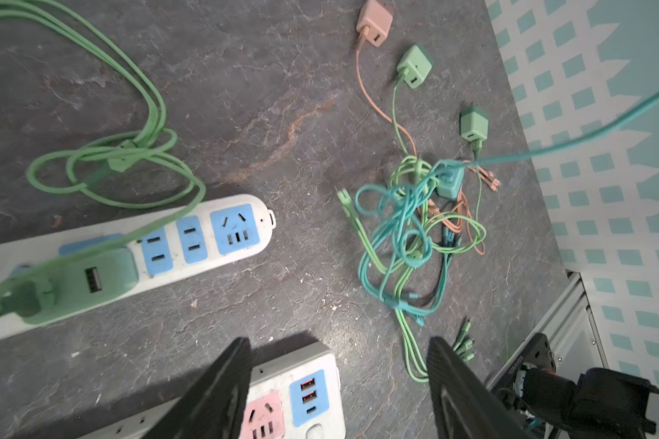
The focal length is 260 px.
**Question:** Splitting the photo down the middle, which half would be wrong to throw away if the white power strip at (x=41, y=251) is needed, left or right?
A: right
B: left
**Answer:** B: left

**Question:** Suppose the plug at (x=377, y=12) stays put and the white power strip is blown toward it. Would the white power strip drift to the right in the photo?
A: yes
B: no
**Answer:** A: yes

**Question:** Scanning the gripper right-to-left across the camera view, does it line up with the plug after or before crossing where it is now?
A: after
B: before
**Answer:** B: before

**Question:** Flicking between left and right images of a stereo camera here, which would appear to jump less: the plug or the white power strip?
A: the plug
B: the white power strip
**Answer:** A: the plug

